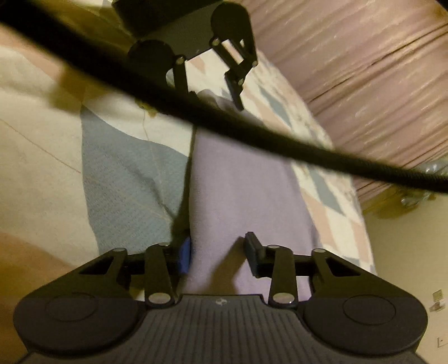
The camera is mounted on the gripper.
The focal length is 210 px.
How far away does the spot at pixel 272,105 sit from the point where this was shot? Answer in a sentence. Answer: The spot at pixel 272,105 sits 0.613 m from the camera.
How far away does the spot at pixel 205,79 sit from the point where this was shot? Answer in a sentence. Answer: The spot at pixel 205,79 sits 0.353 m from the camera.
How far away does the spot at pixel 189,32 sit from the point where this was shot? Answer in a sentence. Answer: The spot at pixel 189,32 sits 0.154 m from the camera.
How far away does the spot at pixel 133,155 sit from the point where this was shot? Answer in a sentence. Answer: The spot at pixel 133,155 sits 0.168 m from the camera.
